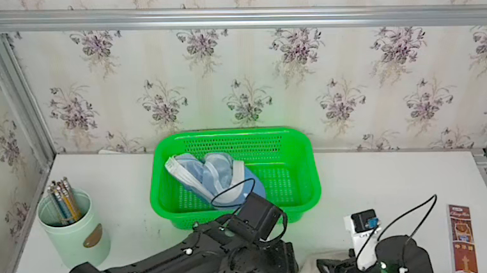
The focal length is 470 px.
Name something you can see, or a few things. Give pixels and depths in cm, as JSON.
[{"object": "red bookmark strip", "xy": [463, 252], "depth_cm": 102.2}, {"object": "coloured pencils bundle", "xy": [66, 204], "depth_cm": 92.2}]
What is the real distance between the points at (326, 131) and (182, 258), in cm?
73.9
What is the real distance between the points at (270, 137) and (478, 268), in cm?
55.8
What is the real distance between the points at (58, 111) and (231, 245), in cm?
74.4
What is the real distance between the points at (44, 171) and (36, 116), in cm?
16.7
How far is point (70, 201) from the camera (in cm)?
92.7
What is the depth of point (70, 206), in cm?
93.1
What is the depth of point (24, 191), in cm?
111.7
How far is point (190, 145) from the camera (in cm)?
114.9
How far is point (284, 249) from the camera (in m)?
0.82
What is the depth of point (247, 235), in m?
0.72
